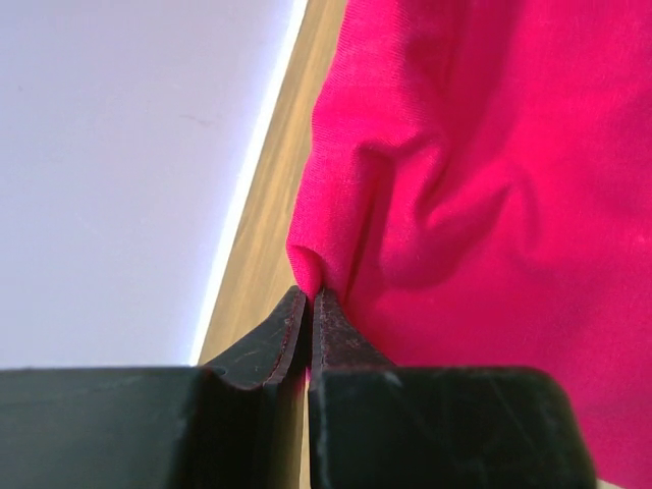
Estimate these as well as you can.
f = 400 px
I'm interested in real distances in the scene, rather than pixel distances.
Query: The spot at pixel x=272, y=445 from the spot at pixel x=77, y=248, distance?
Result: 14.7 in
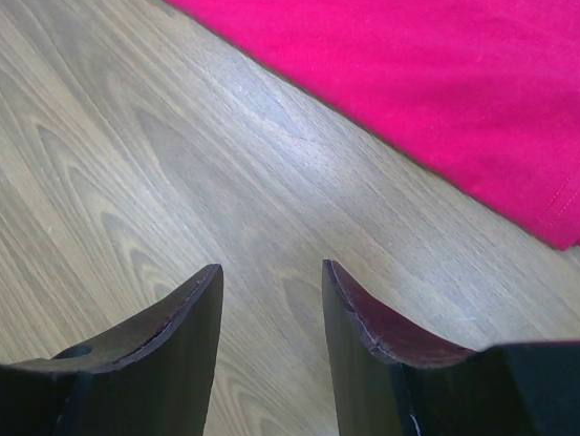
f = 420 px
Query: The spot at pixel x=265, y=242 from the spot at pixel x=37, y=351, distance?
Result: 7.2 in
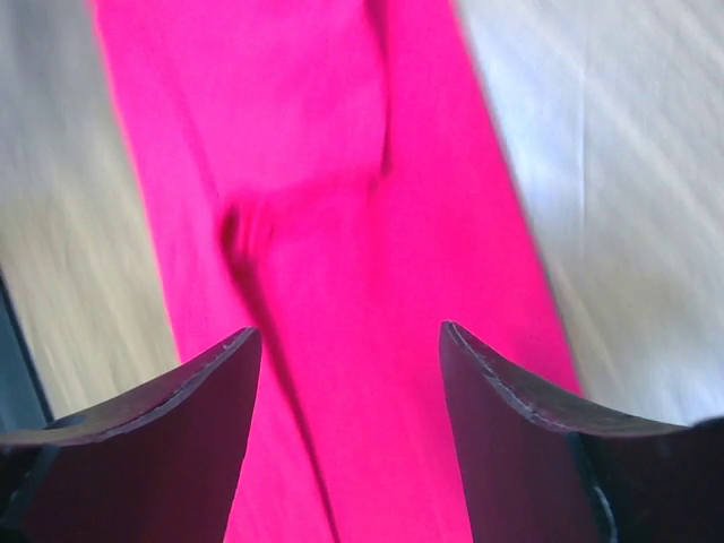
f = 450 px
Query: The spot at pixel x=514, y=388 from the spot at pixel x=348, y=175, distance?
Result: 7.5 in
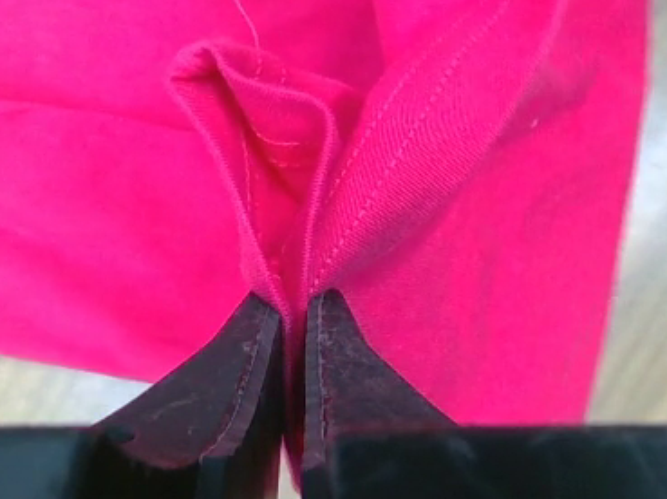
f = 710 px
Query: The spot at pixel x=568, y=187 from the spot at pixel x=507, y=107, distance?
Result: 3.2 in
